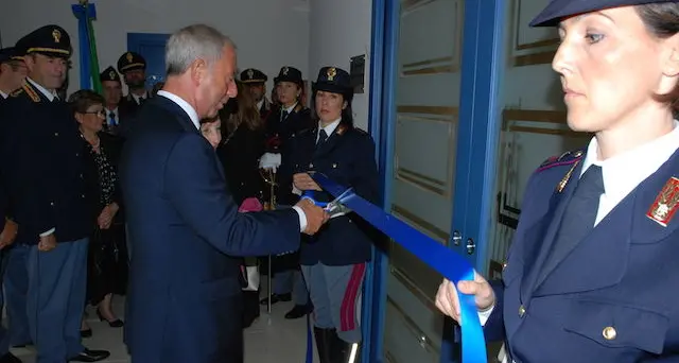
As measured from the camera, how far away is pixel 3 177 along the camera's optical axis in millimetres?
2568

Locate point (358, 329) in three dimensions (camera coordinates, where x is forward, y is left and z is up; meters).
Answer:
(2.71, -0.10, -0.78)

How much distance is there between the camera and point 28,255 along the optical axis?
2703 mm

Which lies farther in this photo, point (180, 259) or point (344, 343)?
point (344, 343)

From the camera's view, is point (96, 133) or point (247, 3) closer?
point (96, 133)

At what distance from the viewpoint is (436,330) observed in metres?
2.15

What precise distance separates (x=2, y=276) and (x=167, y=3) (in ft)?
12.8

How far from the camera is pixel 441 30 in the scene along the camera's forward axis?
2080mm

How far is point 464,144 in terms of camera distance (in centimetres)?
188

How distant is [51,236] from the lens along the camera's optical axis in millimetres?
2631

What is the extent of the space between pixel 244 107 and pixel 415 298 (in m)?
1.79

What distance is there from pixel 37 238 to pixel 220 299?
4.81 ft

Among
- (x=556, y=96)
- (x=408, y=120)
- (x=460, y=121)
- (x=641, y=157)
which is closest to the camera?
(x=641, y=157)

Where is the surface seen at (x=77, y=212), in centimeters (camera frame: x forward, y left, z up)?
(275, 140, -17)

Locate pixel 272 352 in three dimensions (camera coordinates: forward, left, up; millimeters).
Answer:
(3197, 418, -1063)

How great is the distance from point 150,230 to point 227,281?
0.31 meters

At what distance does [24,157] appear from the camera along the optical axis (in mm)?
2545

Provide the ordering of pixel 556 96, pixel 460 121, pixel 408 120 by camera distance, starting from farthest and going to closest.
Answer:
pixel 408 120, pixel 460 121, pixel 556 96

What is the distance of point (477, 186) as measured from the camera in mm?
1783

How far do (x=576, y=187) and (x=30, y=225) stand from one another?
2.60m

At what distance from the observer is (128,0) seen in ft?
18.9

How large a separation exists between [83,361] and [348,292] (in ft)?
5.50
